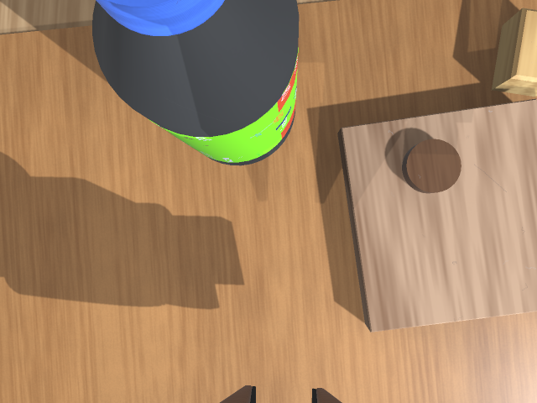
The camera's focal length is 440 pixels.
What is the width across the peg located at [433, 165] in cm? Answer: 2.3 cm
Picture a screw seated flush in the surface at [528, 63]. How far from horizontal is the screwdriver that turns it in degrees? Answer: 90°
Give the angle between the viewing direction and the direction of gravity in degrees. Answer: 3°
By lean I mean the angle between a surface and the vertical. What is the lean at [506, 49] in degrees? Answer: 0°
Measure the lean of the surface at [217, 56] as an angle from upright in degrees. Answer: 29°
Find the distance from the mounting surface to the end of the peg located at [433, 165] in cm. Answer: 0.8 cm
